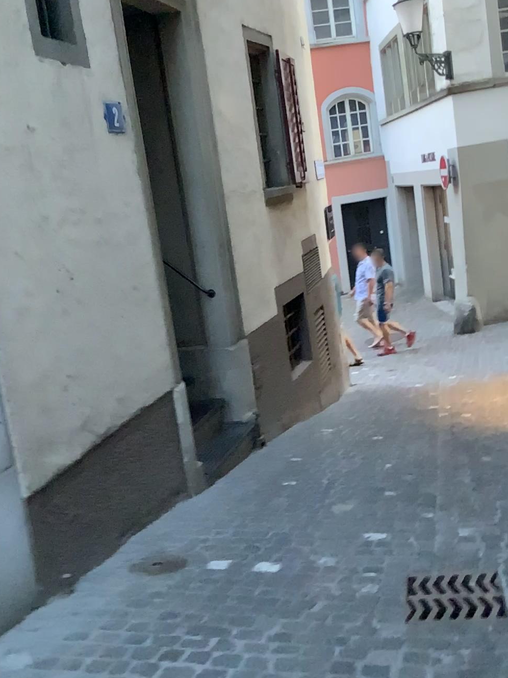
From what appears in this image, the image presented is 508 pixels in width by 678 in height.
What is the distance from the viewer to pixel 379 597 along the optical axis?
3.33 meters

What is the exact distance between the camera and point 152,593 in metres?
3.41

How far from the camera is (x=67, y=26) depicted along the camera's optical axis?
4.03 meters

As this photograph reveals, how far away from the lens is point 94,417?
399cm

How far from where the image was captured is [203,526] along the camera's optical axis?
430 centimetres

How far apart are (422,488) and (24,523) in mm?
2396

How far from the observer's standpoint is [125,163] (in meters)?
4.50

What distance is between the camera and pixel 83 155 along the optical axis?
13.2 feet

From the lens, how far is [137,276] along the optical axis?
4583mm

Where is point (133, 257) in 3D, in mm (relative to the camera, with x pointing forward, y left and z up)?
(4544, 663, 449)

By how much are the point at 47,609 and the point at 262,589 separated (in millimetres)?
862

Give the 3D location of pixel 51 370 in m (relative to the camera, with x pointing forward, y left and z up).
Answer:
(3.64, 0.89, -0.14)

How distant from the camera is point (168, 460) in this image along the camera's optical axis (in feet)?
15.6

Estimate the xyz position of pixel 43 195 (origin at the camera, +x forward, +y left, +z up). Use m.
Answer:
(3.65, 0.93, 0.64)
